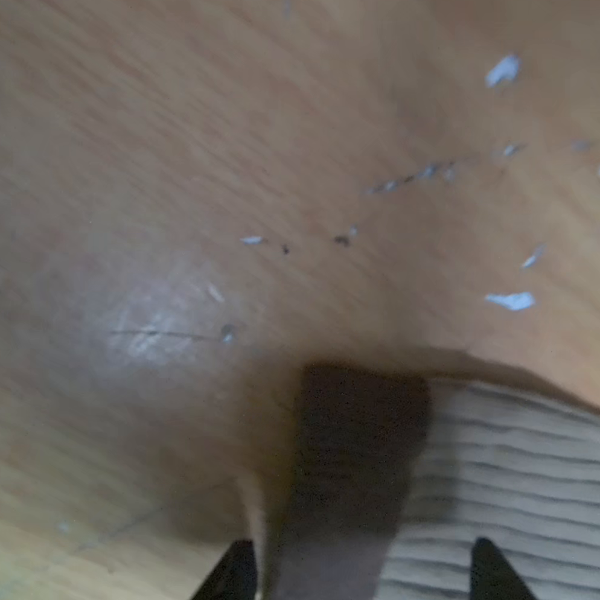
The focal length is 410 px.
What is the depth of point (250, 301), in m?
0.088
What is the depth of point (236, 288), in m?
0.087
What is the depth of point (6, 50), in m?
0.071
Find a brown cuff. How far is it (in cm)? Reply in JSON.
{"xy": [361, 411], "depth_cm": 9.7}
